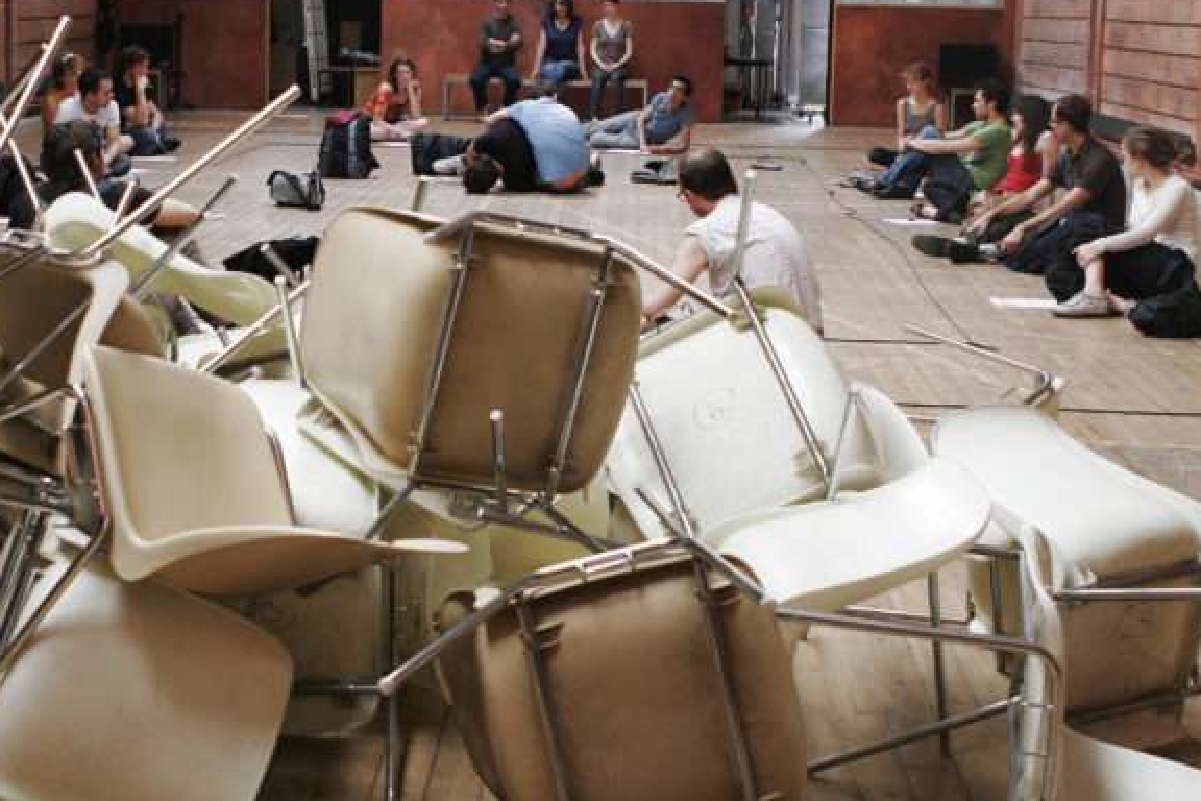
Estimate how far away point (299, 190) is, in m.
10.555
